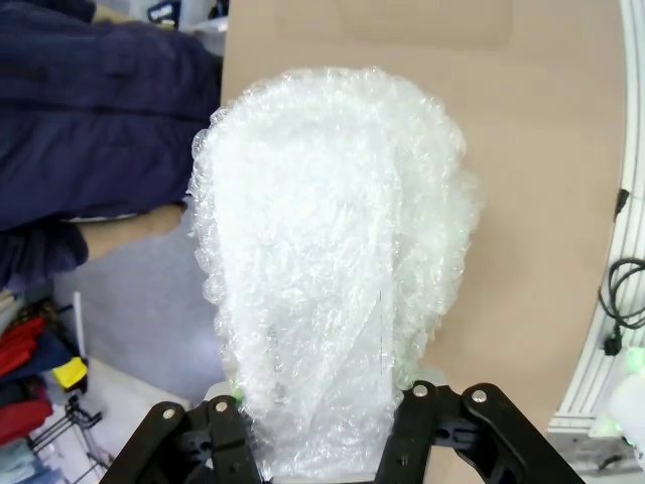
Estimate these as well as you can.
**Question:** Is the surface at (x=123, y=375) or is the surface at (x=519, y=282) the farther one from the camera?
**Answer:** the surface at (x=123, y=375)

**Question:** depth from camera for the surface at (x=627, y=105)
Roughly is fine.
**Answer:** 0.45 meters

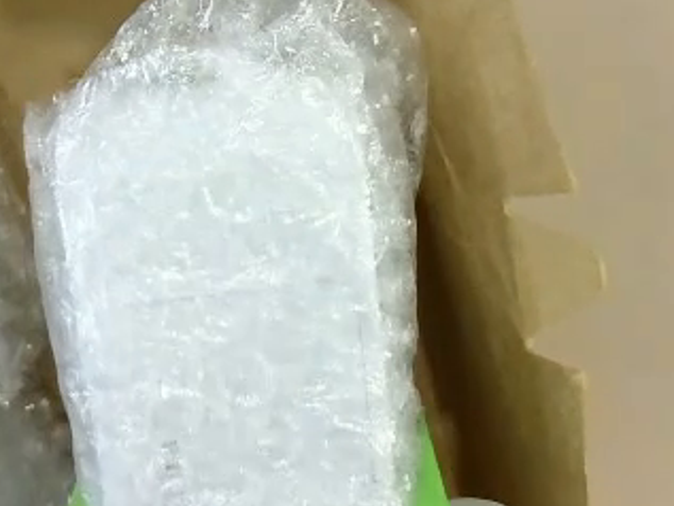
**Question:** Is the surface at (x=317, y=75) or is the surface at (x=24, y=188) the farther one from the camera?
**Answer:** the surface at (x=24, y=188)

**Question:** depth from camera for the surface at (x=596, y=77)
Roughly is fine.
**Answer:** 0.20 meters

